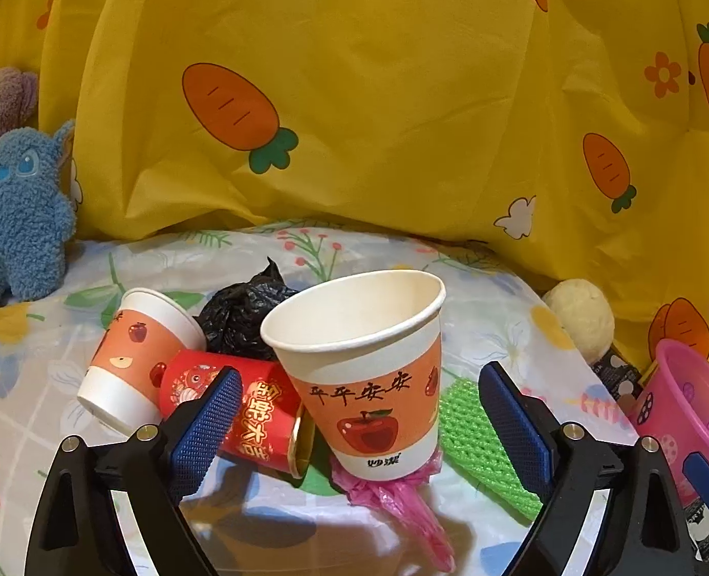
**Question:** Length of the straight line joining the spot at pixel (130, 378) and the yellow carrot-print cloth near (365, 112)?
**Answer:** That's roughly 11.7 inches.

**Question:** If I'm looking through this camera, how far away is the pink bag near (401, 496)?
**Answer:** Close to 5.0 inches.

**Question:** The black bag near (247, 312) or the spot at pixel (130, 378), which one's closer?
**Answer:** The spot at pixel (130, 378) is nearer the lens.

